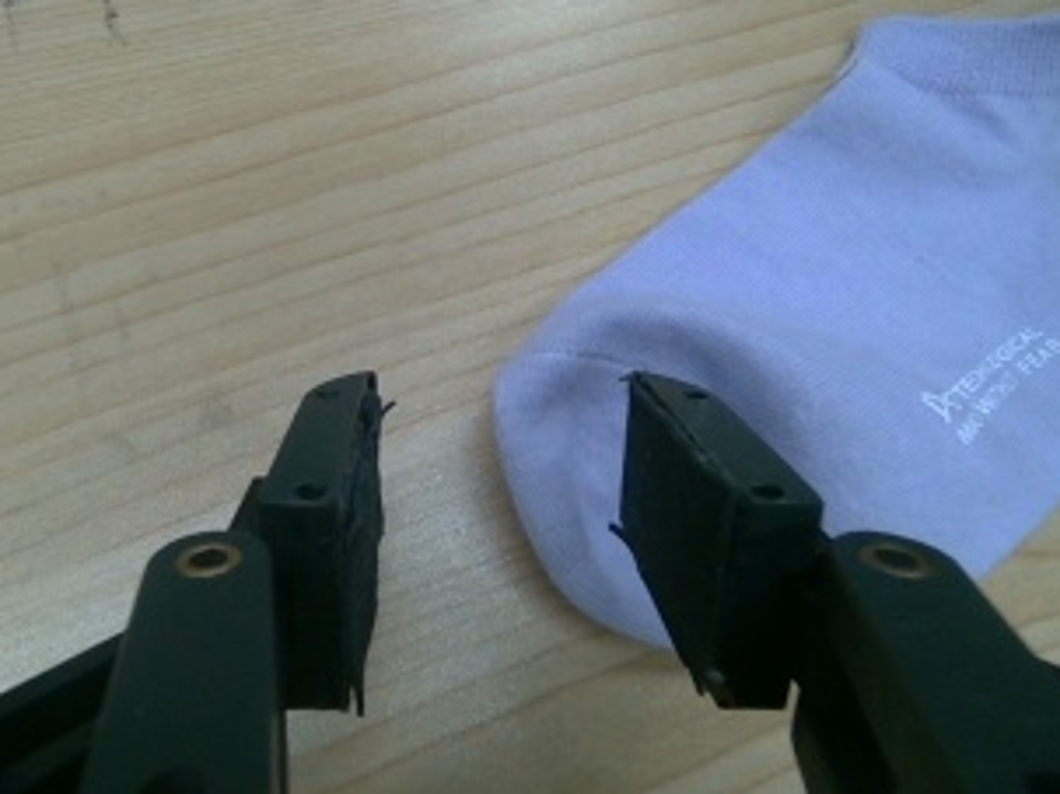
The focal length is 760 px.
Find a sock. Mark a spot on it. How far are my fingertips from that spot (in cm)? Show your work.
Where the fingertips would meet: pixel (488, 442), depth ≈ 11.4 cm
Sock: pixel (900, 288), depth ≈ 14.7 cm
Forward = object depth - fingertip depth = 14.7 - 11.4 = 3.3 cm
Right of the fingertips ≈ 8.3 cm
Down from the fingertips ≈ -2.8 cm
Straight-line distance = √(forward² + right² + down²) = √(3.3² + 8.3² + (-2.8)²) = 9.4 cm
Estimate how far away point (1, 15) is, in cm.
16.7
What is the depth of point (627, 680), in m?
0.117
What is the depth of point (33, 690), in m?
0.064
